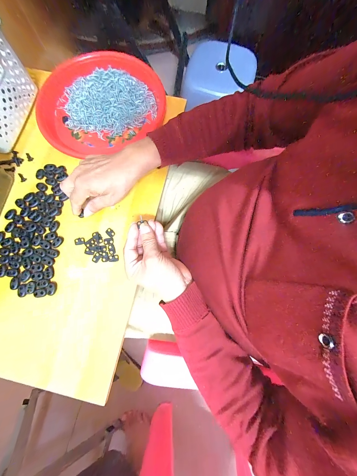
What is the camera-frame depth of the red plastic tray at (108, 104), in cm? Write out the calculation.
Edges: (35, 104), (166, 104)
Actual span across the line of sight: about 26.9 cm
Span in pixels = 166 - 35 = 131 px
Focal length: about 180 px
Depth = focal length * actual span / span in pixels = 180 * 26.9 / 131 = 37.0 cm
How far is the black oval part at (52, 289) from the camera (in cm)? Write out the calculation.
Edges: (51, 281), (51, 295)
Actual span across the line of sight: about 2.5 cm
Span in pixels = 295 - 281 = 14 px
Depth = focal length * actual span / span in pixels = 180 * 2.5 / 14 = 32.1 cm
